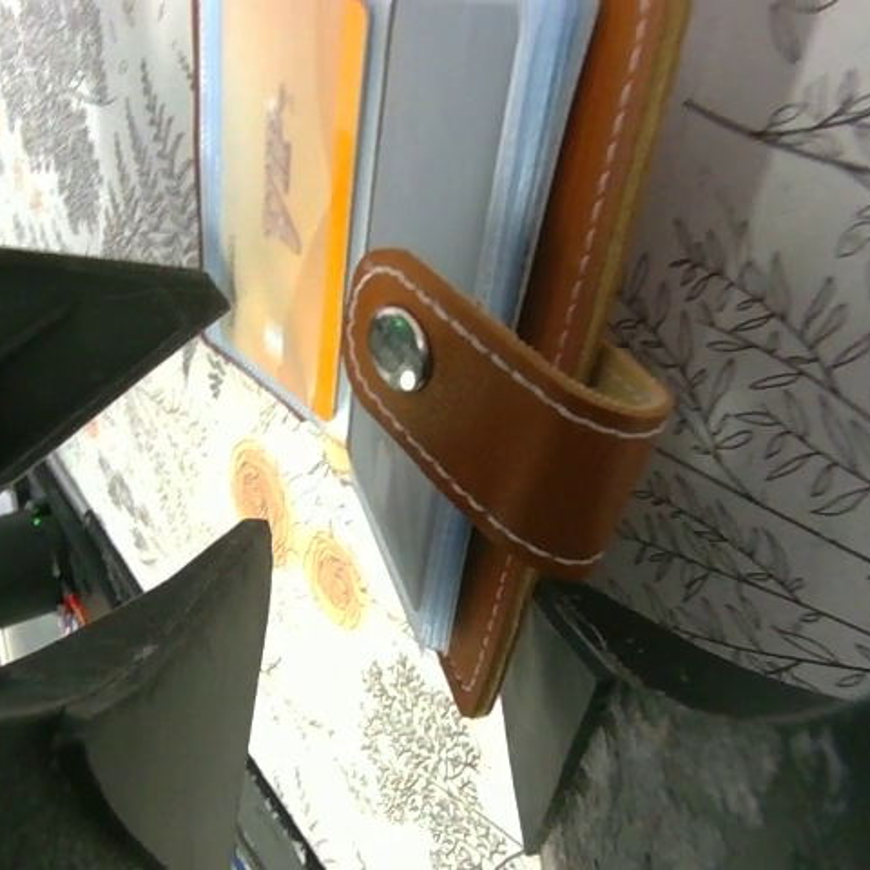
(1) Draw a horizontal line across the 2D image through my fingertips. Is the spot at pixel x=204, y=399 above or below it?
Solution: above
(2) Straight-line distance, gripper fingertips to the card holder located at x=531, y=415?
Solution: 0.066 meters
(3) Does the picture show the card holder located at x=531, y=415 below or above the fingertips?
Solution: above
